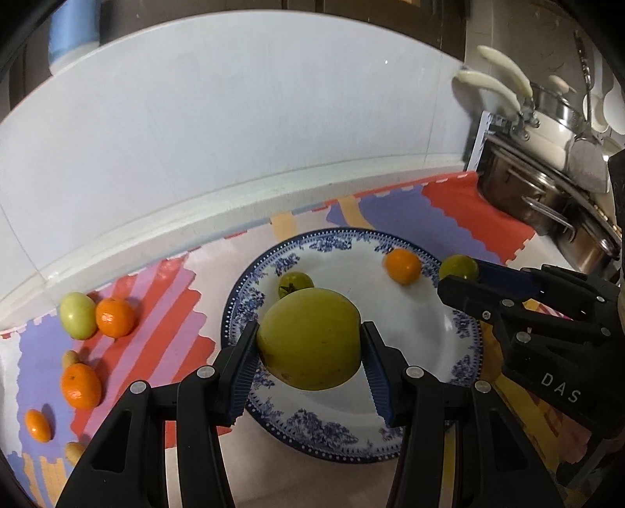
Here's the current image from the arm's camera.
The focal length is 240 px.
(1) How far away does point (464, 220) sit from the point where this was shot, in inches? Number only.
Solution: 11.8
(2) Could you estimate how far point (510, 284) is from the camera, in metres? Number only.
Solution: 0.109
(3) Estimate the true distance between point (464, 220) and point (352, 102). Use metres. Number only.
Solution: 0.230
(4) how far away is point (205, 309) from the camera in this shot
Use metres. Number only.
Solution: 0.197
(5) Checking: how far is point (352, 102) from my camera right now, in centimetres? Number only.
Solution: 22.4
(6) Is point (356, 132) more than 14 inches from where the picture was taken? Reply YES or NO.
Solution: NO
